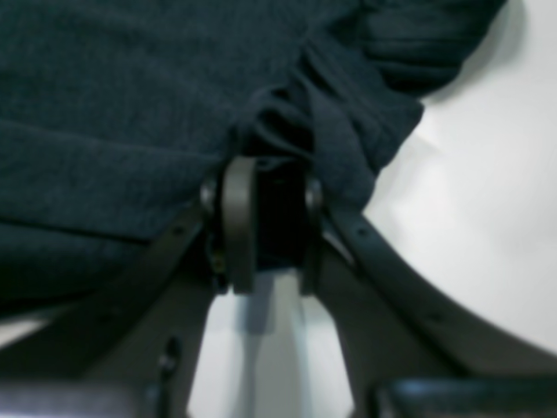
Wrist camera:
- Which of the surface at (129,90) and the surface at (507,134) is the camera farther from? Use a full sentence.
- Of the pair the surface at (129,90) and the surface at (507,134), the one farther out is the surface at (507,134).
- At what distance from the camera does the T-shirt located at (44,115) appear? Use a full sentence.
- The range from the camera to the T-shirt located at (44,115) is 0.122 m.
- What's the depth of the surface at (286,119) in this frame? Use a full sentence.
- The distance between the lens and the surface at (286,119) is 0.124 m.
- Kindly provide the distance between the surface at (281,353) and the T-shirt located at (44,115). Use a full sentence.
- The distance separating the surface at (281,353) and the T-shirt located at (44,115) is roughly 0.129 m.
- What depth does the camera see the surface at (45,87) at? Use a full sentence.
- By my estimate, the surface at (45,87) is 0.125 m from the camera.
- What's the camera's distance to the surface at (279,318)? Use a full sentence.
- The camera is separated from the surface at (279,318) by 0.117 m.
